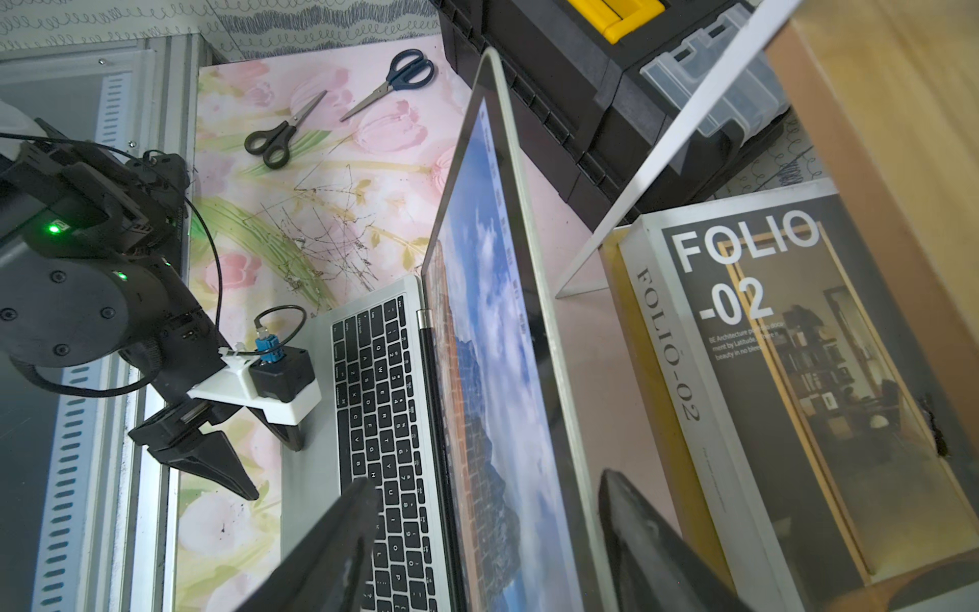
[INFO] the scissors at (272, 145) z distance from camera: 47 centimeters
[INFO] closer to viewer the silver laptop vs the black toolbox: the silver laptop
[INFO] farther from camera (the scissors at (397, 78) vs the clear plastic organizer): the scissors
